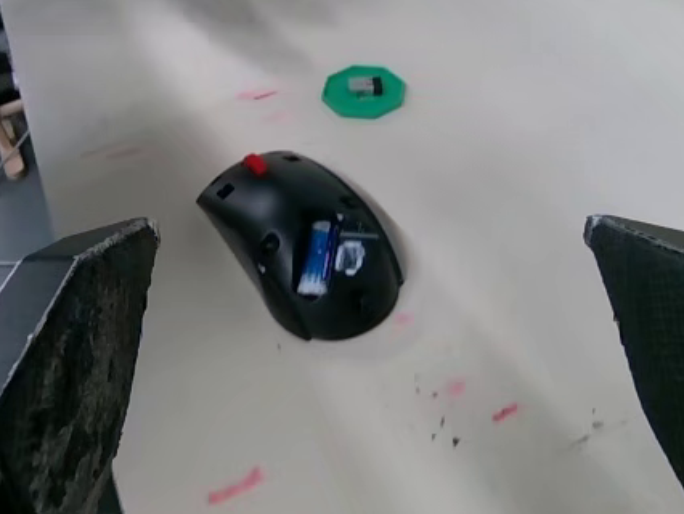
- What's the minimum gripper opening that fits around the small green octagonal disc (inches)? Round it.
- 2 inches
